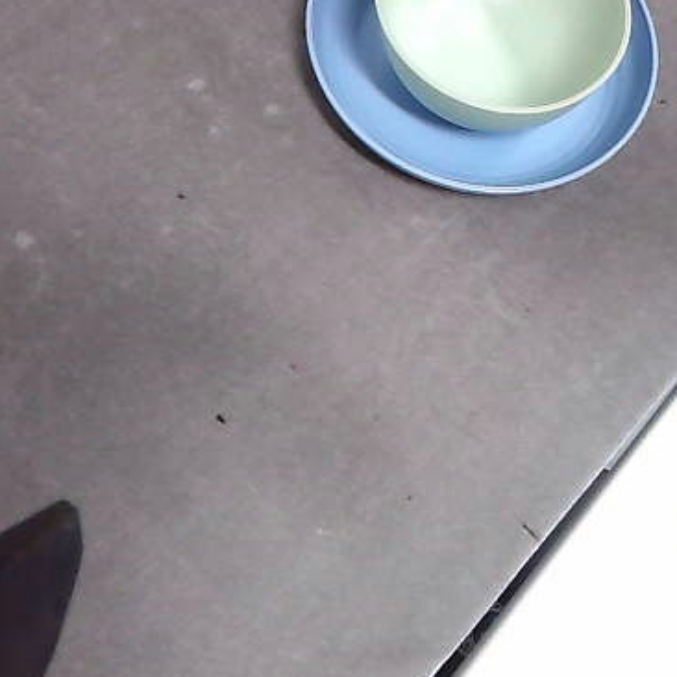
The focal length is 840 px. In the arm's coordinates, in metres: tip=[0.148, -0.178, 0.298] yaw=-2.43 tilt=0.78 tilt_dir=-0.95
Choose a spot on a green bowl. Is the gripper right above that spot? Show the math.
Green bowl: pixel (504, 8)
Going straight down, the gripper lands at: (347, 636)
Offset right in the picture: about 0.086 m
Offset up in the picture: about 0.346 m
Picture right, in the arm's axes = (cos(yaw), sin(yaw)) = (cos(-2.43), sin(-2.43)) = (-0.757, -0.653)
Picture up, in the arm's axes = (-sin(yaw), cos(yaw)) = (0.653, -0.757)
Move = offset right * picture right + offset up * picture up = 0.086 * (-0.757, -0.653) + 0.346 * (0.653, -0.757) = (0.161, -0.318) m
New position = tip + move = (0.148, -0.178) + (0.161, -0.318) = (0.309, -0.496) m
Length of the move = sqrt(0.161^2 + (-0.318)^2) = 0.356 m
Lined up (within 0.02 m)? 0.356 >= 0.02, so no
